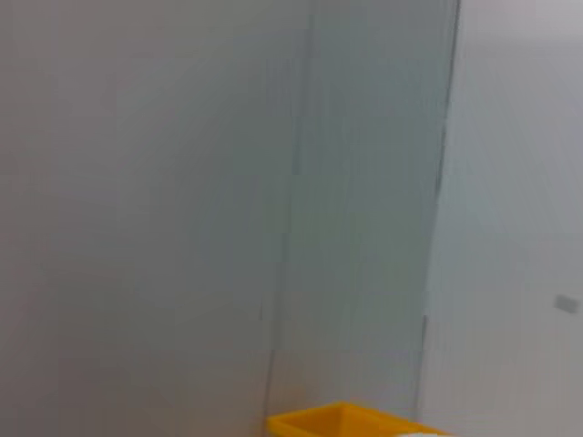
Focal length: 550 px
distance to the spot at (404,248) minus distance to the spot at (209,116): 32.7cm.
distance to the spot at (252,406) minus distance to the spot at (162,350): 9.4cm.
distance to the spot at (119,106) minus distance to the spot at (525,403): -38.6cm.
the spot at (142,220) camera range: 42.6cm.
